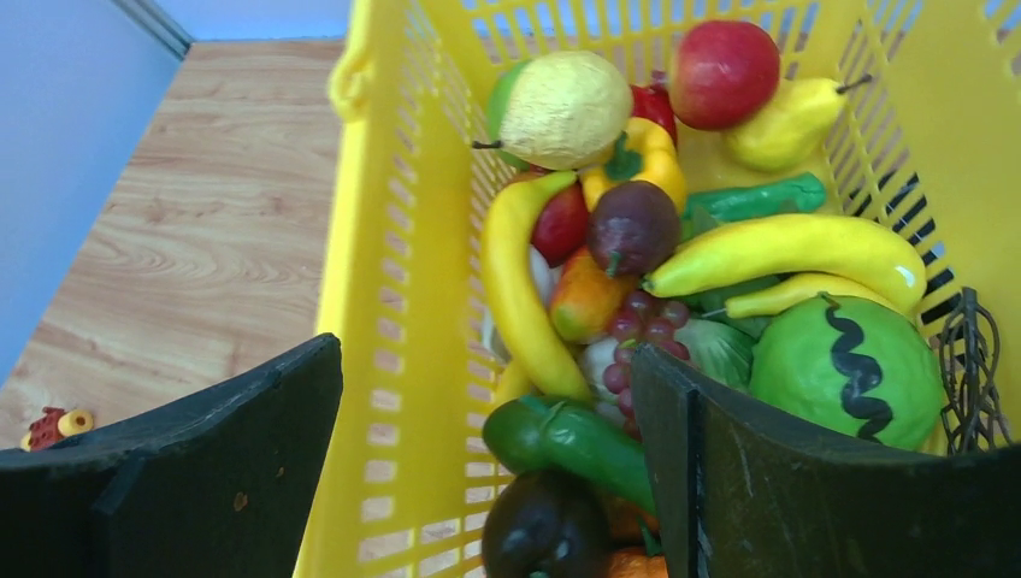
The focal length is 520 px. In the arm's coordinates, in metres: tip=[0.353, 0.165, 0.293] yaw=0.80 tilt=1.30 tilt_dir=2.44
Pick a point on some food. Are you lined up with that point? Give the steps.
Food: at (845, 370)
Spot straight below the gripper: (568, 420)
Error right in the picture ≈ 0.125 m
Error up in the picture ≈ 0.012 m
Picture right, in the arm's axes = (cos(yaw), sin(yaw)) = (cos(0.80), sin(0.80)) = (0.697, 0.717)
Picture up, in the arm's axes = (-sin(yaw), cos(yaw)) = (-0.717, 0.697)
Move = error right × picture right + error up × picture up = 0.125 × (0.697, 0.717) + 0.012 × (-0.717, 0.697) = (0.079, 0.098) m
New position = tip + move = (0.353, 0.165) + (0.079, 0.098) = (0.432, 0.263) m
Distance to move = √(0.079² + 0.098²) = 0.126 m
Lined up (within 0.02 m)? 0.126 ≥ 0.02, so no
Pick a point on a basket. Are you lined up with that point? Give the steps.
Basket: at (413, 481)
Spot straight below the gripper: (568, 420)
Error right in the picture ≈ -0.071 m
Error up in the picture ≈ -0.030 m
Picture right, in the arm's axes = (cos(yaw), sin(yaw)) = (cos(0.80), sin(0.80)) = (0.697, 0.717)
Picture up, in the arm's axes = (-sin(yaw), cos(yaw)) = (-0.717, 0.697)
Move = error right × picture right + error up × picture up = -0.071 × (0.697, 0.717) + (-0.030) × (-0.717, 0.697) = (-0.028, -0.072) m
New position = tip + move = (0.353, 0.165) + (-0.028, -0.072) = (0.325, 0.093) m
Distance to move = √((-0.028)² + (-0.072)²) = 0.077 m
Lined up (within 0.02 m)? 0.077 ≥ 0.02, so no
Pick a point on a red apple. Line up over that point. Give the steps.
Red apple: at (725, 60)
Spot straight below the gripper: (568, 420)
Error right in the picture ≈ 0.114 m
Error up in the picture ≈ 0.223 m
Picture right, in the arm's axes = (cos(yaw), sin(yaw)) = (cos(0.80), sin(0.80)) = (0.697, 0.717)
Picture up, in the arm's axes = (-sin(yaw), cos(yaw)) = (-0.717, 0.697)
Move = error right × picture right + error up × picture up = 0.114 × (0.697, 0.717) + 0.223 × (-0.717, 0.697) = (-0.080, 0.237) m
New position = tip + move = (0.353, 0.165) + (-0.080, 0.237) = (0.273, 0.402) m
Distance to move = √((-0.080)² + 0.237²) = 0.250 m
Already lined up (within 0.02 m)? 0.250 ≥ 0.02, so no
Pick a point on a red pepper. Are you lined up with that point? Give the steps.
Red pepper: at (650, 95)
Spot straight below the gripper: (568, 420)
Error right in the picture ≈ 0.067 m
Error up in the picture ≈ 0.239 m
Picture right, in the arm's axes = (cos(yaw), sin(yaw)) = (cos(0.80), sin(0.80)) = (0.697, 0.717)
Picture up, in the arm's axes = (-sin(yaw), cos(yaw)) = (-0.717, 0.697)
Move = error right × picture right + error up × picture up = 0.067 × (0.697, 0.717) + 0.239 × (-0.717, 0.697) = (-0.125, 0.215) m
New position = tip + move = (0.353, 0.165) + (-0.125, 0.215) = (0.228, 0.380) m
Distance to move = √((-0.125)² + 0.215²) = 0.249 m
Lined up (within 0.02 m)? 0.249 ≥ 0.02, so no
